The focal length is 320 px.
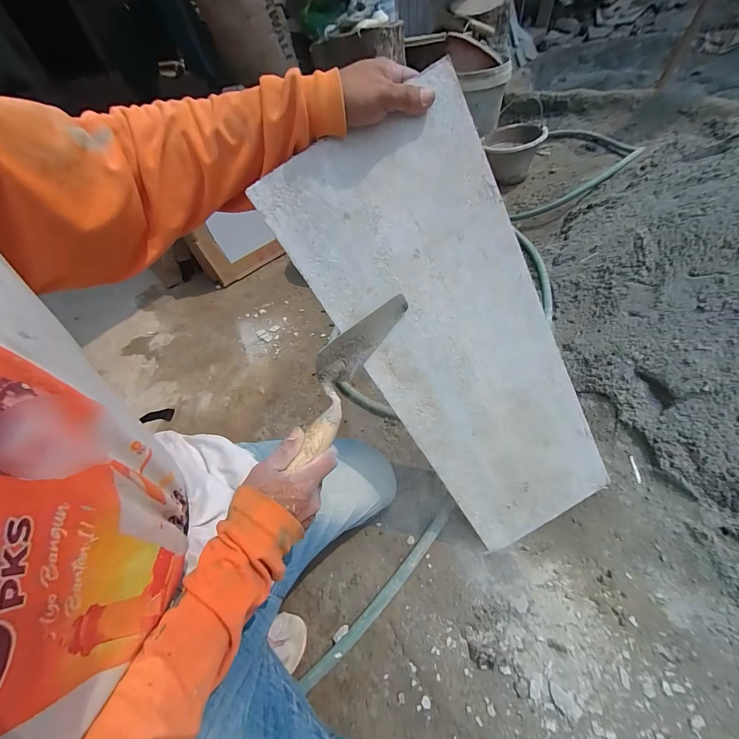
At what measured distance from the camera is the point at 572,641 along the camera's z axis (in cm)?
50.5

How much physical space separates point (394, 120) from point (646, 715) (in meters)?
0.848

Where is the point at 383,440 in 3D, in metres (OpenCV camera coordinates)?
(0.034, 0.169, 0.758)

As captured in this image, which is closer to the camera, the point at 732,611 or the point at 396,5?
the point at 732,611

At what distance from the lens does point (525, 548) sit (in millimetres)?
582

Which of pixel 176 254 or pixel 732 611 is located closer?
pixel 732 611

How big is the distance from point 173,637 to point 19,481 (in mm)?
163

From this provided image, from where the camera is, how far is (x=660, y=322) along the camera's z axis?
0.681 metres

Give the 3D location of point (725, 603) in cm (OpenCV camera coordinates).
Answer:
(56.7, 37.2, 50.8)

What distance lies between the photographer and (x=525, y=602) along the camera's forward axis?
525 mm

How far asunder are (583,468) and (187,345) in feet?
3.798

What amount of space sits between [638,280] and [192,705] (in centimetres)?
101.8

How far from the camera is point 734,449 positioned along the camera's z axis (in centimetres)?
54.4

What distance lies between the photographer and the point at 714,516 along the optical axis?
547mm

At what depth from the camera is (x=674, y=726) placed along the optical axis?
0.447 metres

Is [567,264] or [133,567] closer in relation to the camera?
[133,567]

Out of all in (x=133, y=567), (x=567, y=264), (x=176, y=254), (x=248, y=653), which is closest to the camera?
(x=133, y=567)

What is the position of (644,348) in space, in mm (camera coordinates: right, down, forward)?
(586, -45, 682)

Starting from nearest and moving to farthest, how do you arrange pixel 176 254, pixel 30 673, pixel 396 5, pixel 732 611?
pixel 30 673 < pixel 732 611 < pixel 176 254 < pixel 396 5

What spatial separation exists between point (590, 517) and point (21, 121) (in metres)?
0.880

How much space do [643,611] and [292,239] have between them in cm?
78.0

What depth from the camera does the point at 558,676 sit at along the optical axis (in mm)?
482

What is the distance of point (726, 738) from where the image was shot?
17.15 inches
